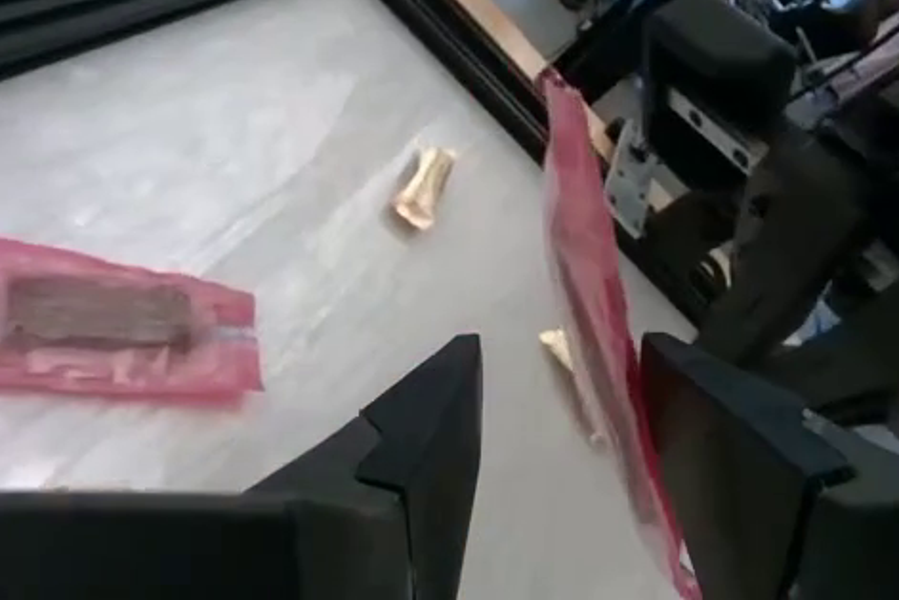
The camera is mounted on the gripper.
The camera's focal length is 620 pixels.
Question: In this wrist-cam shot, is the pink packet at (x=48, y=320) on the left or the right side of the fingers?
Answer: Left

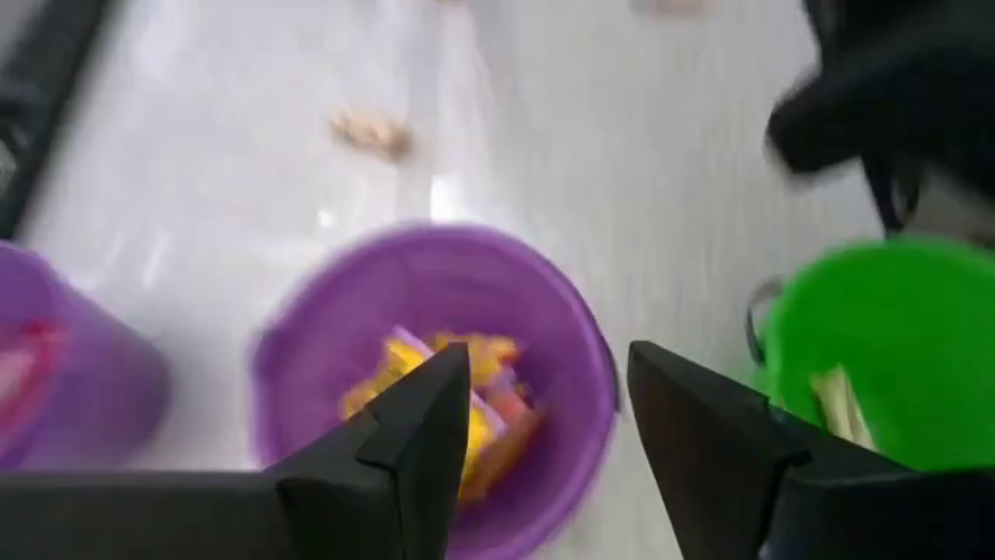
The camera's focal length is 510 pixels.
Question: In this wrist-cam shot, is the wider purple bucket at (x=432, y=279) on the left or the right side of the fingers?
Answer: Left

